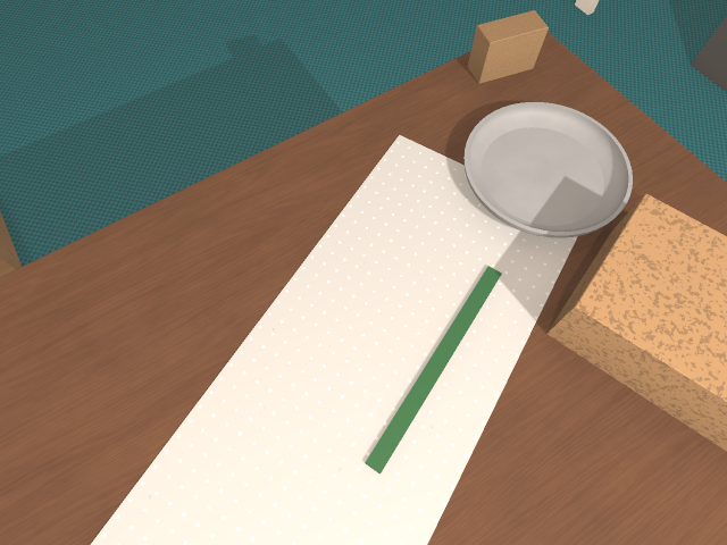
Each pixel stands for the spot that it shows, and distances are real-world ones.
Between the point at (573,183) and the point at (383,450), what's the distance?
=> 329mm
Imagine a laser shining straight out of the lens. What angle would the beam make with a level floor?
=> 64°
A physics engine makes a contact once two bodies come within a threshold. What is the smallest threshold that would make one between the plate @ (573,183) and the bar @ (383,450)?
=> 45mm
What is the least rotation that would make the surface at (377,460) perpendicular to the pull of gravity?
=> 0°
